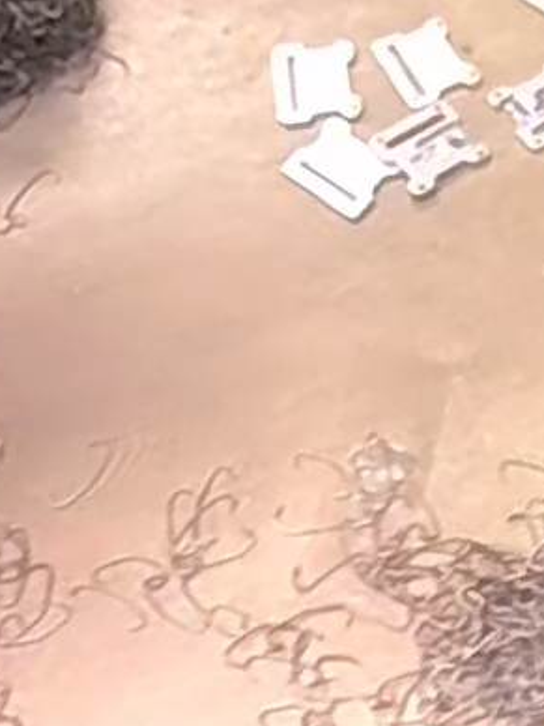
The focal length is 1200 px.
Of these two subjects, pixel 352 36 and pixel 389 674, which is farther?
pixel 352 36

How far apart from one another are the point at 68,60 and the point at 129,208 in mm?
105

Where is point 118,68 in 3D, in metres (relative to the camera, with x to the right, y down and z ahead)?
(-0.085, -0.165, 0.696)

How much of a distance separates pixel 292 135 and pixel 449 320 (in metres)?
0.14

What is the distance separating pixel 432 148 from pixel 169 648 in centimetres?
29.7

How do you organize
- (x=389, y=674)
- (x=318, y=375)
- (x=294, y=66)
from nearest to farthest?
(x=389, y=674)
(x=318, y=375)
(x=294, y=66)

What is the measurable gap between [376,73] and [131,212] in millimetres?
157

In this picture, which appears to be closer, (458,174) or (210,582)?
(210,582)

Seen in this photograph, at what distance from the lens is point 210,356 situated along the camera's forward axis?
61.1 centimetres

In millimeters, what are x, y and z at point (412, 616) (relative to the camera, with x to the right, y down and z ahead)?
(63, 115, 536)

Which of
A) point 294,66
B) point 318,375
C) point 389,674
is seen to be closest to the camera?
point 389,674

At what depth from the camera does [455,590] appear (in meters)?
0.54

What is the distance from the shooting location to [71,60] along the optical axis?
700 mm

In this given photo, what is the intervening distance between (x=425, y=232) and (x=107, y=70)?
8.19 inches

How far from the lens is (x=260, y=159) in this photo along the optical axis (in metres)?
0.66

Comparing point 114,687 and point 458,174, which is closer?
point 114,687

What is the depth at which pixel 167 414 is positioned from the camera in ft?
1.96

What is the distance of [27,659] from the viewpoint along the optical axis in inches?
21.64

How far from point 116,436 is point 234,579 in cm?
9.4

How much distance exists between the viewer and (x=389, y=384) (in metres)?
0.59

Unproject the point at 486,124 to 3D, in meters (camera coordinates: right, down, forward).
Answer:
(0.118, -0.130, 0.656)

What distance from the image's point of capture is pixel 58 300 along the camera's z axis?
2.079 feet

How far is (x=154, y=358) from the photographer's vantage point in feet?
2.00
